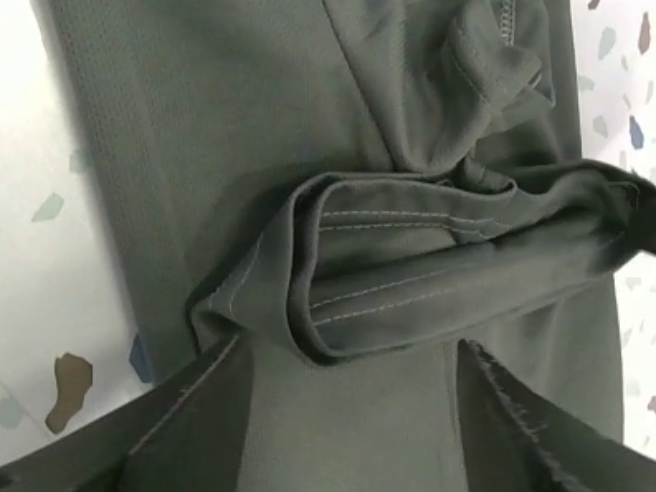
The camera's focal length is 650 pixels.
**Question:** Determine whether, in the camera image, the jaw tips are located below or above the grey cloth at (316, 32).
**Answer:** below

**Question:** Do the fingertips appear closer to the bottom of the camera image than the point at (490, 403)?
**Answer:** no

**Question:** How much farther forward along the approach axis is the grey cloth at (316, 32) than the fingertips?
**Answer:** 3.1 in

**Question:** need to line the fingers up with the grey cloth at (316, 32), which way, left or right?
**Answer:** left

